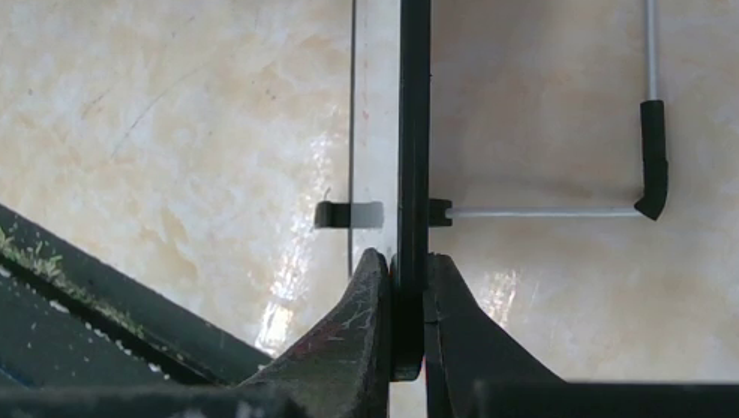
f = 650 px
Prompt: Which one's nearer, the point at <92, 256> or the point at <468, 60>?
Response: the point at <468, 60>

